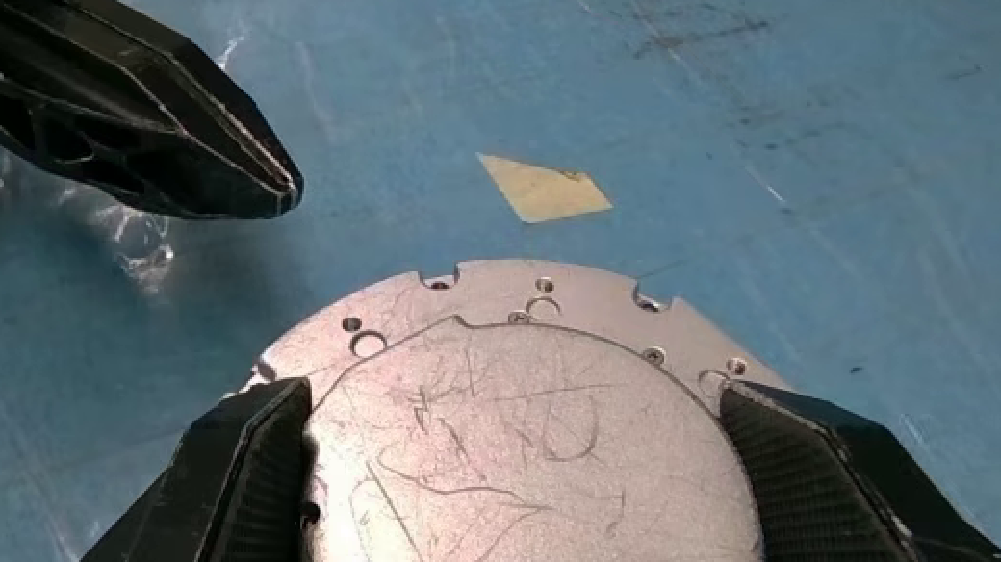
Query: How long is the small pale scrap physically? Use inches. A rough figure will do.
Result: 1 inch
